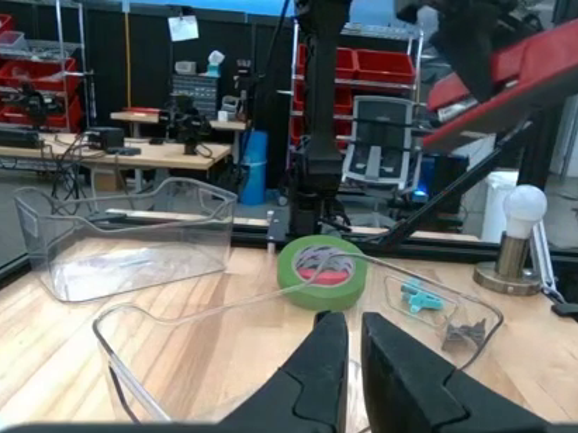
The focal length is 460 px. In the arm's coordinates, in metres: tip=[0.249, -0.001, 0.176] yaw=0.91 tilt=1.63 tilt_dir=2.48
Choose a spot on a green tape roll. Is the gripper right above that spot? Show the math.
Green tape roll: pixel (318, 297)
Where the gripper would land: below the image
Gap right in the image ≈ 0.008 m
Gap up in the image ≈ 0.410 m
Image right, in the arm's axes = (cos(yaw), sin(yaw)) = (cos(0.91), sin(0.91)) = (0.614, 0.790)
Image up, in the arm's axes = (-sin(yaw), cos(yaw)) = (-0.790, 0.614)
Move = gap right × image right + gap up × image up = 0.008 × (0.614, 0.790) + 0.410 × (-0.790, 0.614) = (-0.319, 0.258) m
Target = tip + move = (0.249, -0.001) + (-0.319, 0.258) = (-0.070, 0.257) m
Distance to move = √((-0.319)² + 0.258²) = 0.410 m
Lined up (within 0.02 m)? 0.410 ≥ 0.02, so no
